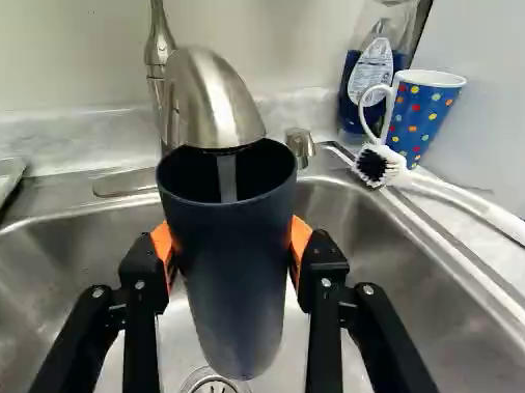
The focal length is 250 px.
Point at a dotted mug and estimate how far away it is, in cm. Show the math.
Position in the image: (422, 95)
Endpoints: (374, 86), (440, 125)
Size in pixels = √((440 - 374)² + (125 - 86)²) = 77 px
Physical size ≈ 10.8 cm
Distance from the camera = focal length · physical size / size in pixels = 250 · 10.8 / 77 = 35.1 cm
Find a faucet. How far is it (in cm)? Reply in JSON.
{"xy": [205, 109], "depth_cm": 14.2}
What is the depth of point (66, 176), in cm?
40.7
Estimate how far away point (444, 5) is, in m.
0.362
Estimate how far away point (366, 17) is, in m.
0.401
